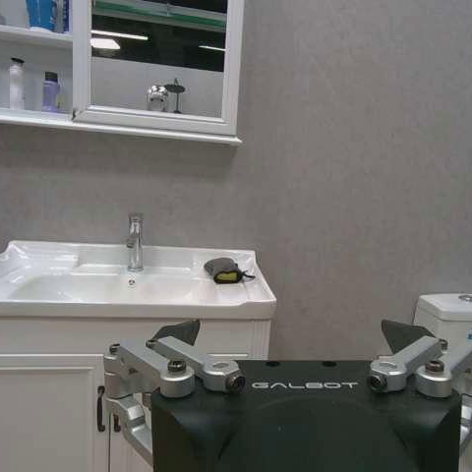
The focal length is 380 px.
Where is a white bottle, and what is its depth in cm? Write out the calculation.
Location: (16, 84)
Edge pixels: (16, 58), (16, 108)
Apparent span = 108 - 58 = 50 px
Real span ≈ 15.0 cm
Distance from the camera = focal length * real span / apparent span = 380 * 15.0 / 50 = 114.0 cm
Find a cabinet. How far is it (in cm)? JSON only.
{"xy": [233, 59], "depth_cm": 116.2}
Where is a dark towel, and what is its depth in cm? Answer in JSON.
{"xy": [224, 268], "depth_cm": 120.0}
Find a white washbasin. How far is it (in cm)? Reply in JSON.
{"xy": [22, 285], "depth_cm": 108.9}
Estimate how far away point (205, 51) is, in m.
1.173
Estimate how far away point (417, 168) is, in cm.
145.0
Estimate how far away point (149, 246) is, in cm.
132.4
